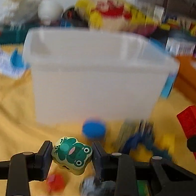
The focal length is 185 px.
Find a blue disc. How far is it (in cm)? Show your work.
Pixel: (93, 129)
Edges: (81, 129), (106, 130)
Size in pixels = √((106 − 81)² + (130 − 129)²) = 25 px
Actual size ≈ 3.9 cm
Depth = focal length × actual size ÷ size in pixels = 185 × 3.9 ÷ 25 = 28.9 cm
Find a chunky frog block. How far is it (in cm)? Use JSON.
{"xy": [72, 154], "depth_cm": 14.0}
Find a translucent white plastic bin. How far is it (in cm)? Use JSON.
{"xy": [96, 76], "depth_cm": 28.2}
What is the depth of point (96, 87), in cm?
29.5
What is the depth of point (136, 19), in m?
0.53
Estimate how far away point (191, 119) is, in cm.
18.0
